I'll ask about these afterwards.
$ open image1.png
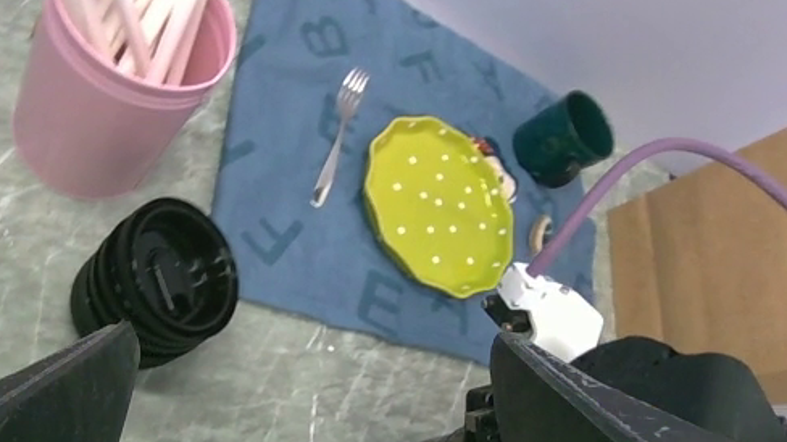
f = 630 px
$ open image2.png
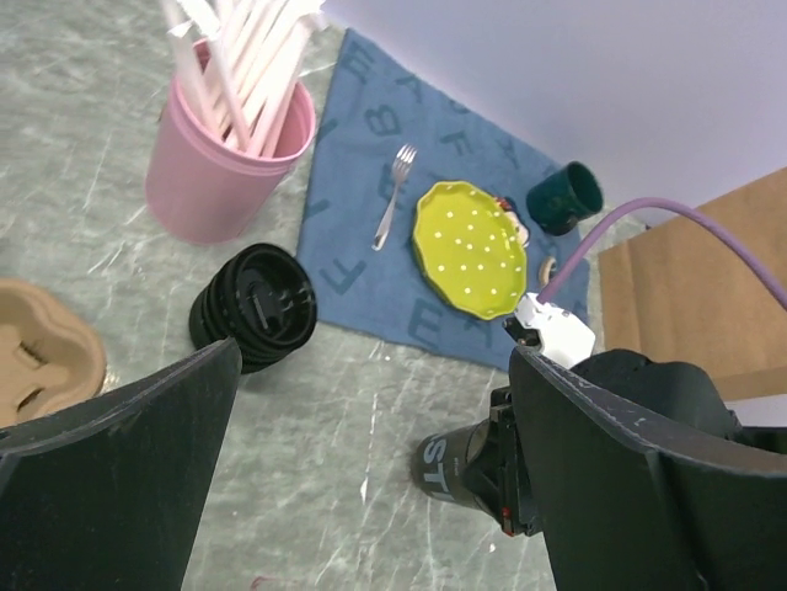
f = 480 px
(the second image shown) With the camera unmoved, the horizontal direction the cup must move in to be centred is left.
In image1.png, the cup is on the right.
